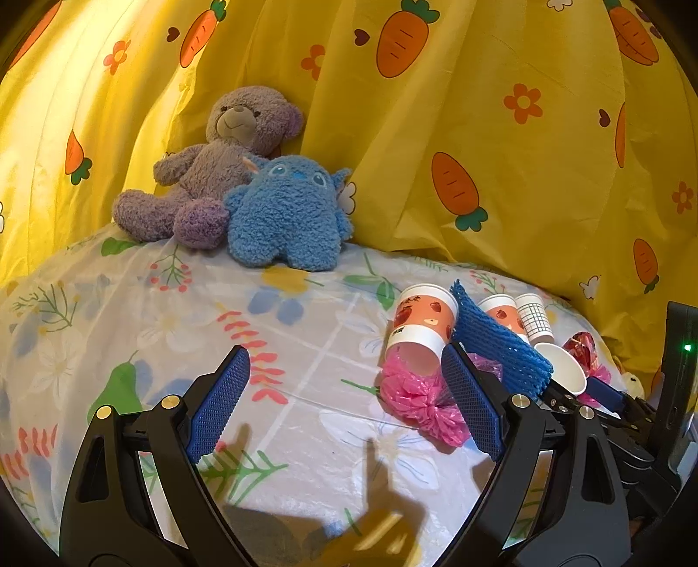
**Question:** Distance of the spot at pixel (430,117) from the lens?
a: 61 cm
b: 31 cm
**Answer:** b

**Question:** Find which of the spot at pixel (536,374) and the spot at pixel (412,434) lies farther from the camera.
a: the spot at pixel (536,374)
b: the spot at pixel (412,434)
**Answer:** b

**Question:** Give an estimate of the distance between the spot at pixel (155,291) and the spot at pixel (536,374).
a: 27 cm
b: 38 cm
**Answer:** b

